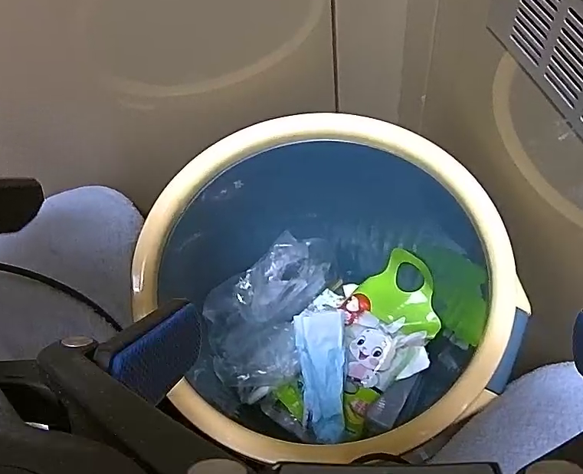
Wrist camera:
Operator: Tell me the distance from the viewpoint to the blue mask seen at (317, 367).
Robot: Depth: 530mm.
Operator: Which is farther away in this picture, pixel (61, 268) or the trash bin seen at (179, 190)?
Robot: The trash bin seen at (179, 190) is further away.
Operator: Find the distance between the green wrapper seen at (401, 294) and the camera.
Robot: I'd say 577mm.
